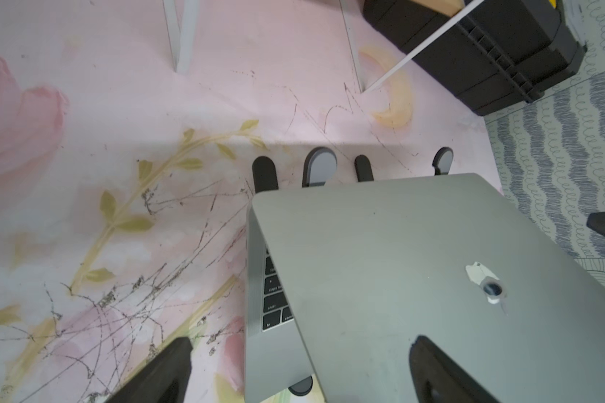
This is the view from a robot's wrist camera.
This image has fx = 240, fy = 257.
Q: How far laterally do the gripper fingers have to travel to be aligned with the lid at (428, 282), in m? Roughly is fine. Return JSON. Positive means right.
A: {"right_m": 0.09}
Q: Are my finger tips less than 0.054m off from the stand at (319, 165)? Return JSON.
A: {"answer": false}
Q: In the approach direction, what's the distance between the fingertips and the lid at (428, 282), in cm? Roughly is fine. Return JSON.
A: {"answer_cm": 6}
